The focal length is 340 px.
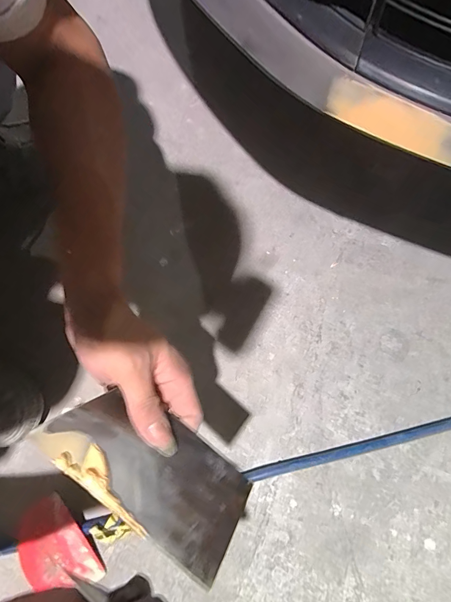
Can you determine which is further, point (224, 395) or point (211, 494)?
point (224, 395)

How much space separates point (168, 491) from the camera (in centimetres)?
22.3

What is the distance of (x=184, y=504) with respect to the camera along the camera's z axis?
0.223 m

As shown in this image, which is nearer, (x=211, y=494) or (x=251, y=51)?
(x=211, y=494)

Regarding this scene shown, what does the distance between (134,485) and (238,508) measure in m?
0.079

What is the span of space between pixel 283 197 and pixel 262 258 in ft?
0.359

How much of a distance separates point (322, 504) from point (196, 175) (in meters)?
0.497

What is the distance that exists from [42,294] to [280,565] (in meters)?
0.471

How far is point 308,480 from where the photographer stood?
41.3 centimetres

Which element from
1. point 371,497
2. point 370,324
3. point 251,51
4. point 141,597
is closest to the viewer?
point 141,597

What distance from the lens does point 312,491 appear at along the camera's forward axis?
0.410m

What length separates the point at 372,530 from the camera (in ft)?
1.304

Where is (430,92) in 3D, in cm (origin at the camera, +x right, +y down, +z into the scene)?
(15.1, -15.3, 25.0)

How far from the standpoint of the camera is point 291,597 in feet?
1.238

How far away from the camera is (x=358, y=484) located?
16.23 inches

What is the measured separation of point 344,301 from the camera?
18.90 inches

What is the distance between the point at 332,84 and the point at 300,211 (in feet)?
0.836

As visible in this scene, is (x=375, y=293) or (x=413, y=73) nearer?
(x=413, y=73)

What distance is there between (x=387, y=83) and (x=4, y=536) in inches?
22.77

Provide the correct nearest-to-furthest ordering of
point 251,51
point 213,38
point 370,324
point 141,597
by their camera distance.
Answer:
point 141,597
point 251,51
point 370,324
point 213,38

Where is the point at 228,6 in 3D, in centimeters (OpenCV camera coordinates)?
(0.2, -24.4, 28.9)

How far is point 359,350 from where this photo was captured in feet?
1.511

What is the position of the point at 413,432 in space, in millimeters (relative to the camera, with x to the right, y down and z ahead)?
(244, 171, 426)
